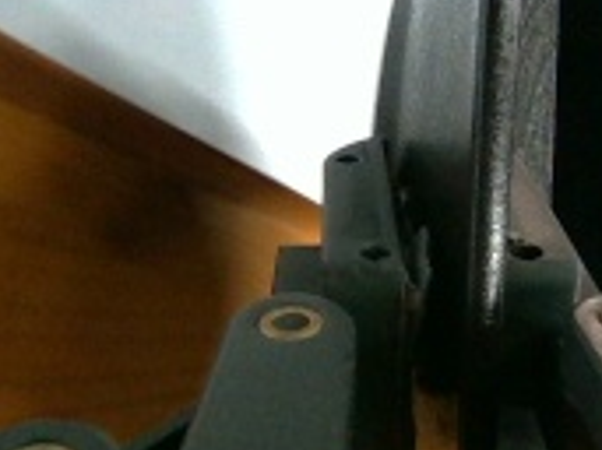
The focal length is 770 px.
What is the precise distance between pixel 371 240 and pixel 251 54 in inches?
8.07

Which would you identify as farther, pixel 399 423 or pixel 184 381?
pixel 184 381

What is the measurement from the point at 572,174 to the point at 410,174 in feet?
4.150

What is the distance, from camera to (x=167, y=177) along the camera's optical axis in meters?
0.217

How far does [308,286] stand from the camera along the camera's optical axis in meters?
0.097

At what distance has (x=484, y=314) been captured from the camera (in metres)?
0.075

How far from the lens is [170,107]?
229 mm

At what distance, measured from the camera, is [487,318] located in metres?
0.075

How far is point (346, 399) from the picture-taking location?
64 mm

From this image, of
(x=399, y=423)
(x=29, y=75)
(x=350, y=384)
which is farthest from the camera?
(x=29, y=75)

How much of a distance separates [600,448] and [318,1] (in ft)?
1.007

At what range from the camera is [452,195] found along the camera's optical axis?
0.083 metres

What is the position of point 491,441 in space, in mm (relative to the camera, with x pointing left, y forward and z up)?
(-19, 77, -22)

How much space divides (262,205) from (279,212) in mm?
13

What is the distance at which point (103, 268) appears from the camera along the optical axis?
0.190 meters

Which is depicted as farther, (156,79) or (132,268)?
(156,79)

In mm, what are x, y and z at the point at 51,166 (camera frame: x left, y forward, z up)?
(56, 176, 13)

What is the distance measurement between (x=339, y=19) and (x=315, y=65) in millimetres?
48

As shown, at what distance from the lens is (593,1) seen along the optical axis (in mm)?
1321

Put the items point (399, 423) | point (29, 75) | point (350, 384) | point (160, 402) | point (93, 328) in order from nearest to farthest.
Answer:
point (350, 384) → point (399, 423) → point (29, 75) → point (93, 328) → point (160, 402)

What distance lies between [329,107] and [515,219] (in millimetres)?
262

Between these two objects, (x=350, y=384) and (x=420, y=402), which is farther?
(x=420, y=402)

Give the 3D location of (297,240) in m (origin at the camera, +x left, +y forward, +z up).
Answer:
(0.001, 0.292, -0.006)
